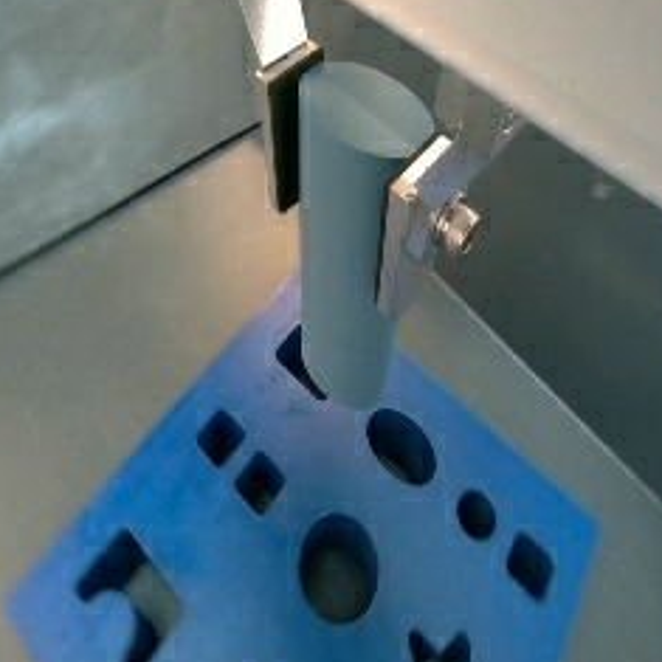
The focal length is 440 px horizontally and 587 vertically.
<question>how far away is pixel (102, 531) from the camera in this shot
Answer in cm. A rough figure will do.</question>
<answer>I'd say 23 cm.</answer>
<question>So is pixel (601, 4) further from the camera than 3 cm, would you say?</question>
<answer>Yes</answer>
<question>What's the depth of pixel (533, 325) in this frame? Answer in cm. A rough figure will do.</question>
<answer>Around 35 cm.</answer>
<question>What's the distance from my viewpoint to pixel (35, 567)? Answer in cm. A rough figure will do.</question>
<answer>Maybe 22 cm.</answer>
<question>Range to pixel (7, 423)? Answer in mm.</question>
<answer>Around 309 mm.</answer>
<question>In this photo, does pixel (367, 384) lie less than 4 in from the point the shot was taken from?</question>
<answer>No</answer>
